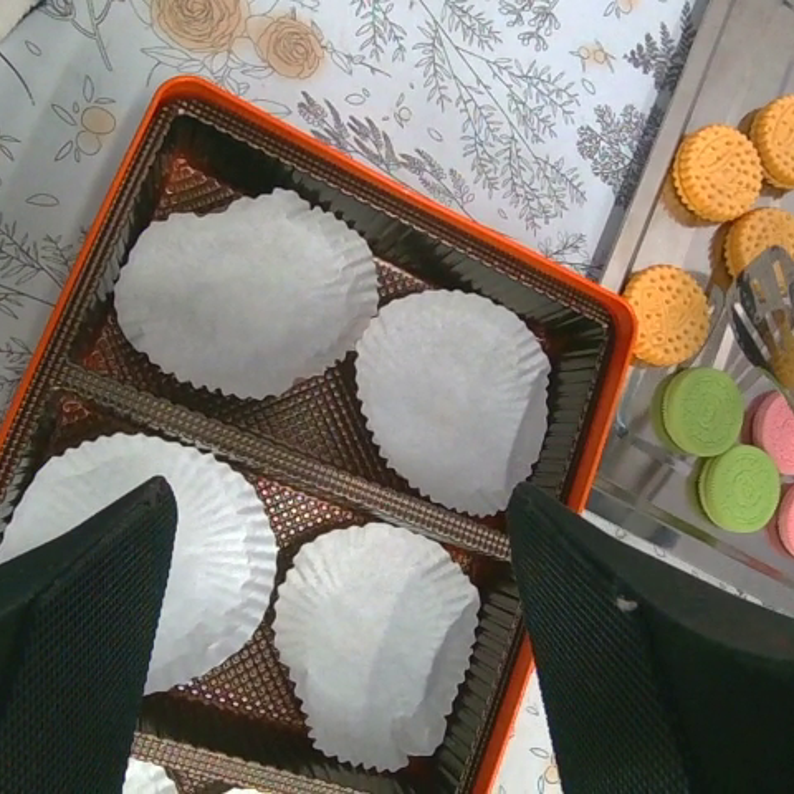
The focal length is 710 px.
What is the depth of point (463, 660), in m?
0.288
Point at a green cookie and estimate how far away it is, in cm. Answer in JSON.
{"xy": [738, 483], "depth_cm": 35.4}
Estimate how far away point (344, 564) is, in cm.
29.3
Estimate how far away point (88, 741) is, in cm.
10.0
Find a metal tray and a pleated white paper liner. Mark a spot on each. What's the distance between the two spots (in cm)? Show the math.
Metal tray: at (776, 48), depth ~ 38.6 cm
Pleated white paper liner: at (377, 596), depth ~ 29.9 cm
Difference across the image ~ 35.4 cm
Depth difference = 38.6 - 29.9 = 8.7 cm
Total distance = sqrt(difference across the image**2 + depth difference**2) = sqrt(35.4**2 + 8.7**2) = 36.5 cm
